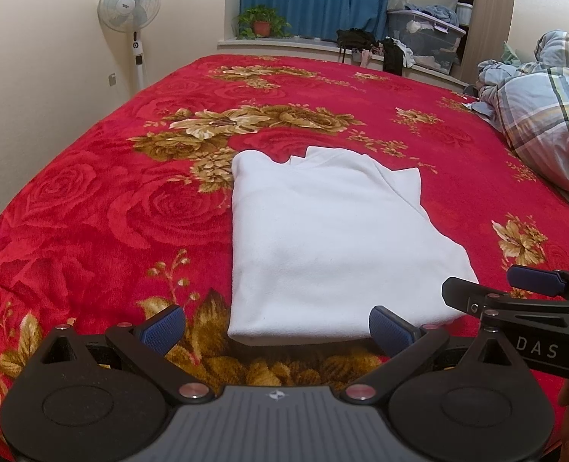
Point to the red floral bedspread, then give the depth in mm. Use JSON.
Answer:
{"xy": [96, 222], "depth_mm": 310}

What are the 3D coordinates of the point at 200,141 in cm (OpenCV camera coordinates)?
(-15.6, -16.9, 49.9)

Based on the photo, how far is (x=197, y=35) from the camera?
5.383 feet

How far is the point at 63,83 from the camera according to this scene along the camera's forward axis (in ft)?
3.651

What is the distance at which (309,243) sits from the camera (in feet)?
0.841

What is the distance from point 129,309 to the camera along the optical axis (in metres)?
0.234

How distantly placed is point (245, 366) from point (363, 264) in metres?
0.137

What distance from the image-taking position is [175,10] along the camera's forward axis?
1450 millimetres

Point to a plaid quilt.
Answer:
(546,126)

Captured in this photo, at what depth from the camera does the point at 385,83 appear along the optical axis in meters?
1.171

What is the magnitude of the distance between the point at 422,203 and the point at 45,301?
52.7cm

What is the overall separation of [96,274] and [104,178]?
20.6 cm

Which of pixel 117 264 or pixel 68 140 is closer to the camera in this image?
pixel 117 264

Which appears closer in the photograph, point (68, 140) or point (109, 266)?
point (109, 266)

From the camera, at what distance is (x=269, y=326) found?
0.682ft

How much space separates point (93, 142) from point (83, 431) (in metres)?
0.612

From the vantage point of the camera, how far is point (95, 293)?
0.779 feet

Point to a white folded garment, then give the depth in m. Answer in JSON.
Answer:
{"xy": [325, 243], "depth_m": 0.260}

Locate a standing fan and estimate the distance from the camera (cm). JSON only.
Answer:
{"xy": [130, 19], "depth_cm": 127.2}

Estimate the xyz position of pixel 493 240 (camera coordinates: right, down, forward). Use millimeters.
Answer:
(334, 12, 365)

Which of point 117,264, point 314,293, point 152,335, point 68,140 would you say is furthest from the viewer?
point 68,140
